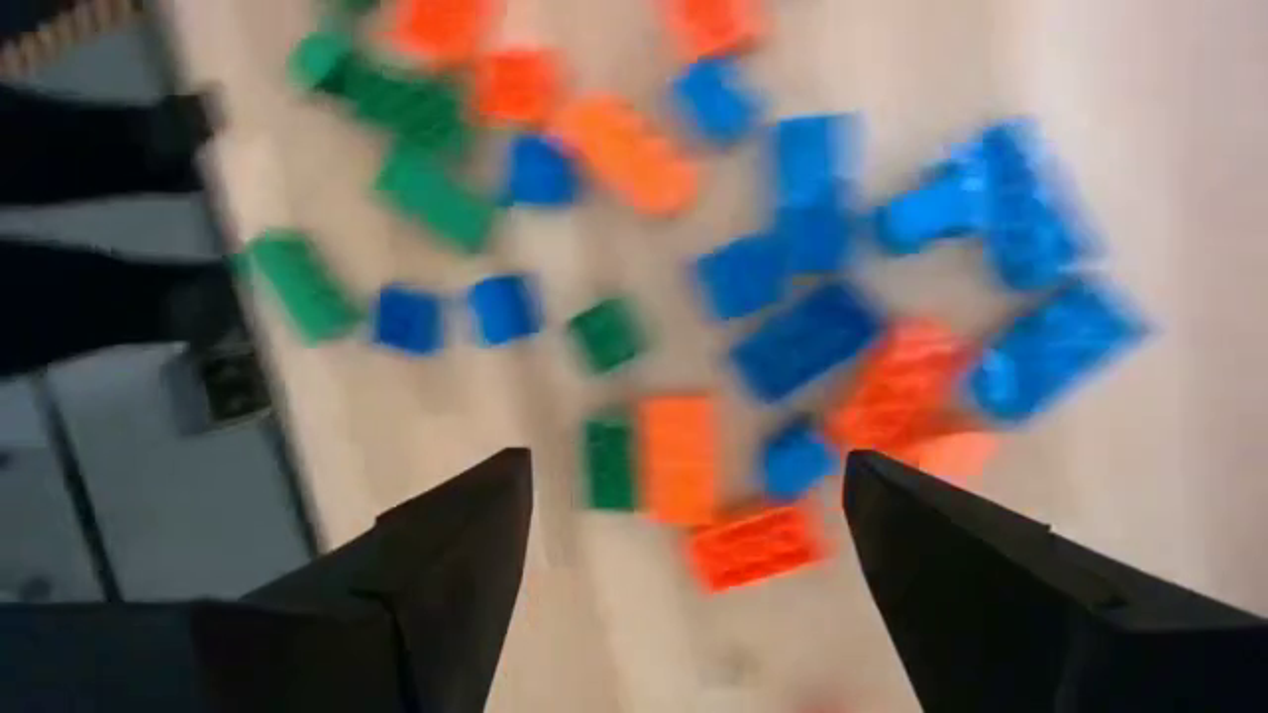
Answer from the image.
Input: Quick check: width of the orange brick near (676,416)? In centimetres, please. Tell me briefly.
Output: Maybe 3.7 cm.
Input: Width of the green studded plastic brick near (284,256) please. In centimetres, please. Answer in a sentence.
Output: That'd be about 3.1 cm.
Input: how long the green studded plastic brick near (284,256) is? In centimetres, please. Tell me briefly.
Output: Maybe 6.8 cm.
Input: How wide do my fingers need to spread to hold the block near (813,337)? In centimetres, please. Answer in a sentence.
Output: It measures about 3.3 cm.
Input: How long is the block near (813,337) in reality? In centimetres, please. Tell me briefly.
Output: 6.2 cm, roughly.
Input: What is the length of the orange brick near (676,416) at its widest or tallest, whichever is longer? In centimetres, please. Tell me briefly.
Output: 6.4 cm, roughly.
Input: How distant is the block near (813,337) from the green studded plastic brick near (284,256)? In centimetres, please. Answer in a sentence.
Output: My estimate is 28.3 cm.
